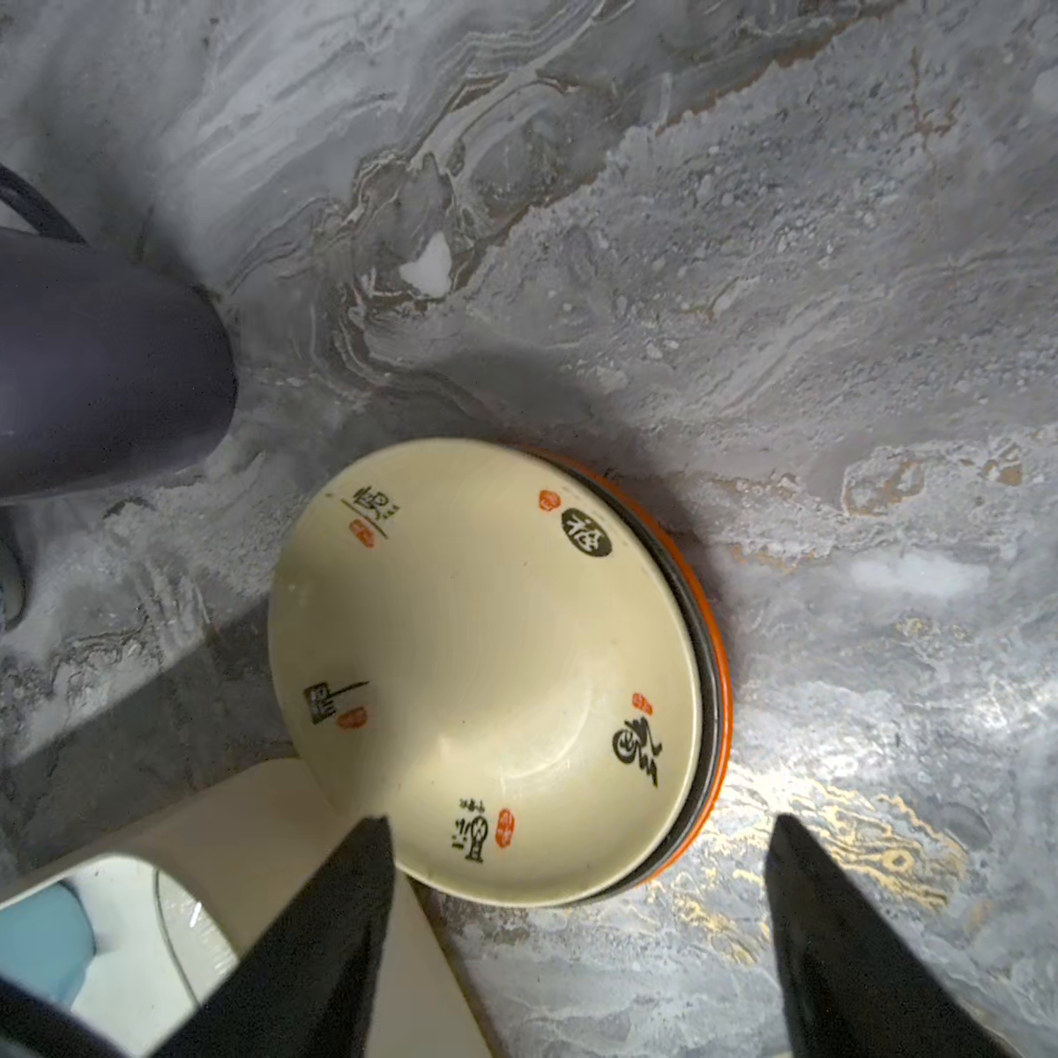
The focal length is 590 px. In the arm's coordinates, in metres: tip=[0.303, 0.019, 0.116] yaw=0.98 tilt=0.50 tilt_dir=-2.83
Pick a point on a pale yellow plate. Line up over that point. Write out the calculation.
Pale yellow plate: pixel (486, 674)
Going straight down, the gripper lands at: (683, 656)
Gap right in the image ≈ -0.073 m
Gap up in the image ≈ -0.022 m
Image right, in the arm's axes = (cos(yaw), sin(yaw)) = (cos(0.98), sin(0.98)) = (0.557, 0.830)
Image up, in the arm's axes = (-sin(yaw), cos(yaw)) = (-0.830, 0.557)
Move = gap right × image right + gap up × image up = -0.073 × (0.557, 0.830) + (-0.022) × (-0.830, 0.557) = (-0.022, -0.073) m
New position = tip + move = (0.303, 0.019) + (-0.022, -0.073) = (0.281, -0.054) m
Distance to move = √((-0.022)² + (-0.073)²) = 0.076 m
Lined up to begin with (within 0.02 m)? 0.076 ≥ 0.02, so no
